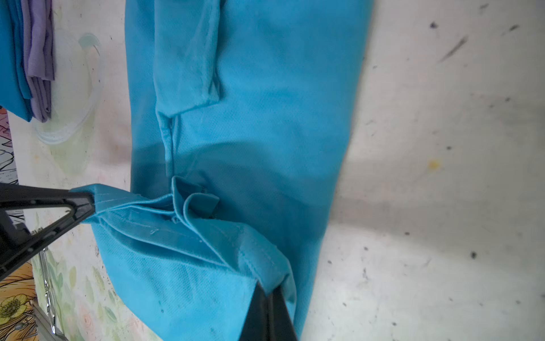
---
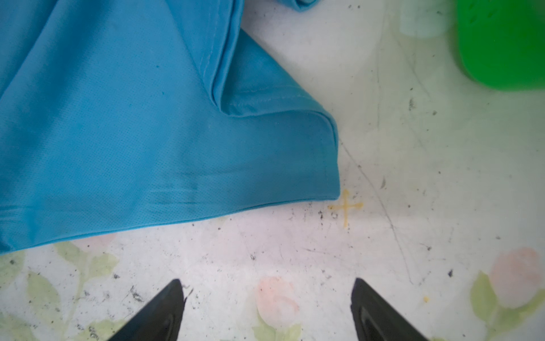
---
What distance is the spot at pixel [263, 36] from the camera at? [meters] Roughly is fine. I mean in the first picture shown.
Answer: 0.11 metres
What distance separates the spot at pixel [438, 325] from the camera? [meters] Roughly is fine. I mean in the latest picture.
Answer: 0.15 metres
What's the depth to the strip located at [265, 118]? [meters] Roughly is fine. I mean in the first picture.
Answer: 0.12 metres
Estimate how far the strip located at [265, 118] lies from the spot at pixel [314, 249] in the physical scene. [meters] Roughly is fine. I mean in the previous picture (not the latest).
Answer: 0.09 metres
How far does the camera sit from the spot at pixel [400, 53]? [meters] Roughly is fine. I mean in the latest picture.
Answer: 0.13 metres
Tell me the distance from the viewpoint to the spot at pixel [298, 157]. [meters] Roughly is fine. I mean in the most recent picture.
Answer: 0.14 metres
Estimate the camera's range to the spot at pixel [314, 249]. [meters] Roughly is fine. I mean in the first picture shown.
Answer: 0.13 metres
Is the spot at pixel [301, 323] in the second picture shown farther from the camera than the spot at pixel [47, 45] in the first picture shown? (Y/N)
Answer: N
